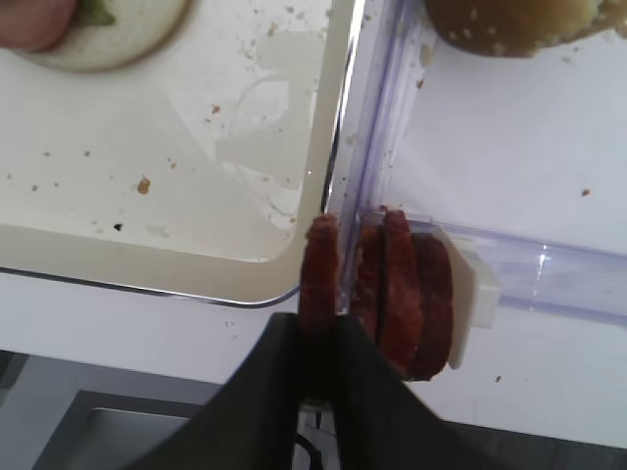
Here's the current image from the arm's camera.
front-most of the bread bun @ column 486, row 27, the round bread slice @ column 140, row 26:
bread bun
